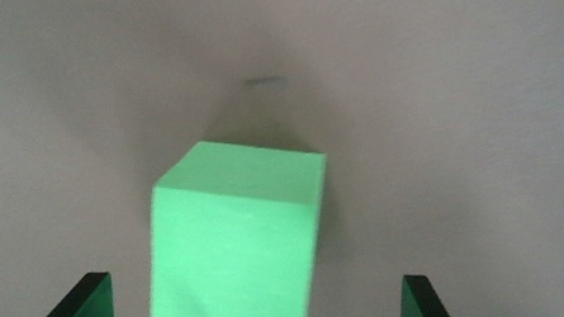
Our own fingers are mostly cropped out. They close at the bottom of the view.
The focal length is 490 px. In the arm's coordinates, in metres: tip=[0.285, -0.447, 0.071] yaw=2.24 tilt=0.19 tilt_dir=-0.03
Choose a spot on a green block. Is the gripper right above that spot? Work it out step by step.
Green block: at (240, 239)
Going straight down, the gripper lands at: (264, 277)
Offset right in the image ~ -0.009 m
Offset up in the image ~ 0.015 m
Image right, in the arm's axes = (cos(yaw), sin(yaw)) = (cos(2.24), sin(2.24)) = (-0.620, 0.784)
Image up, in the arm's axes = (-sin(yaw), cos(yaw)) = (-0.784, -0.620)
Move = offset right * image right + offset up * image up = -0.009 * (-0.620, 0.784) + 0.015 * (-0.784, -0.620) = (-0.006, -0.016) m
Goal = tip + move = (0.285, -0.447) + (-0.006, -0.016) = (0.279, -0.463) m
Length of the move = sqrt((-0.006)**2 + (-0.016)**2) = 0.017 m
Lined up (within 0.02 m)? 0.017 < 0.02, so yes
